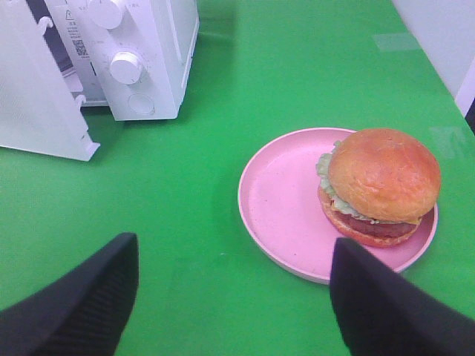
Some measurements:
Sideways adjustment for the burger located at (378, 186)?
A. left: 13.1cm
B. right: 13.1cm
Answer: B.
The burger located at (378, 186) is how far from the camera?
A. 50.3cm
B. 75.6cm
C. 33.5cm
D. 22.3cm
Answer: C.
